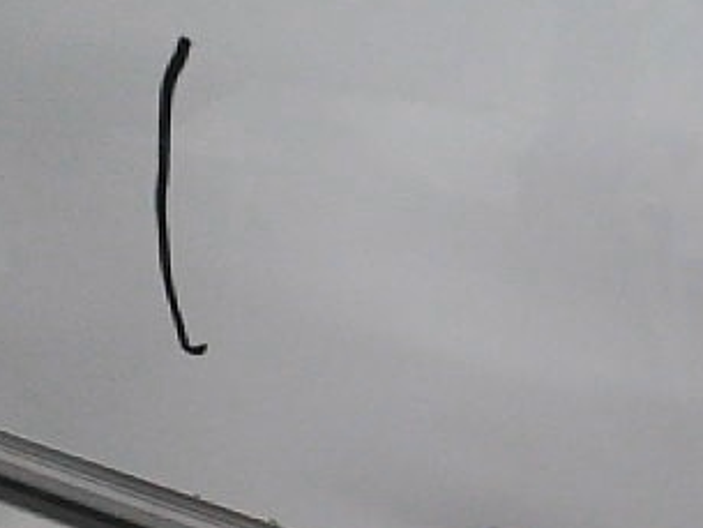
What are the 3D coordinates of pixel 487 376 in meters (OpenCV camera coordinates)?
(0.035, 0.029, 0.285)

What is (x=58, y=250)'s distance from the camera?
34.2cm

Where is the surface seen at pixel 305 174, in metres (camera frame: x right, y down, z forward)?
(-0.011, -0.022, 0.281)

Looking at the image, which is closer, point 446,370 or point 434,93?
point 434,93

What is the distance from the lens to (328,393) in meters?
0.318

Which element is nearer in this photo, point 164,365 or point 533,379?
point 533,379

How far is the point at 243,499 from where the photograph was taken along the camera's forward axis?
1.193ft

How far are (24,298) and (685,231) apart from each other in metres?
0.213

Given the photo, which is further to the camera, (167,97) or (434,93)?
(167,97)

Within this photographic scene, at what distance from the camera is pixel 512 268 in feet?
0.867

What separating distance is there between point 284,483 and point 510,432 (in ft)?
0.289

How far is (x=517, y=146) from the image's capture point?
0.247 m

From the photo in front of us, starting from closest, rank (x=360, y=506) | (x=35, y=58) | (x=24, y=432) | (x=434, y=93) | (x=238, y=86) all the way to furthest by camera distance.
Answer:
1. (x=434, y=93)
2. (x=238, y=86)
3. (x=35, y=58)
4. (x=360, y=506)
5. (x=24, y=432)

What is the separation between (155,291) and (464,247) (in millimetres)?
104

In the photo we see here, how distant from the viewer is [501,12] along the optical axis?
23.3 centimetres

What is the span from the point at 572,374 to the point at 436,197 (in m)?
0.055

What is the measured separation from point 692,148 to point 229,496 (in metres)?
0.203

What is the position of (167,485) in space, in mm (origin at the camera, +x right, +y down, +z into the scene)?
(-61, 73, 380)

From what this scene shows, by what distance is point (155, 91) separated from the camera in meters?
0.291

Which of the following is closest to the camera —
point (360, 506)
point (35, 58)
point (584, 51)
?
point (584, 51)

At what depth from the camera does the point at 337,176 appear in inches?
10.87

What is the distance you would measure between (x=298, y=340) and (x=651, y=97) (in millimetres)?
127

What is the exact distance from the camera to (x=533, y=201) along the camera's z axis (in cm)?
25.2
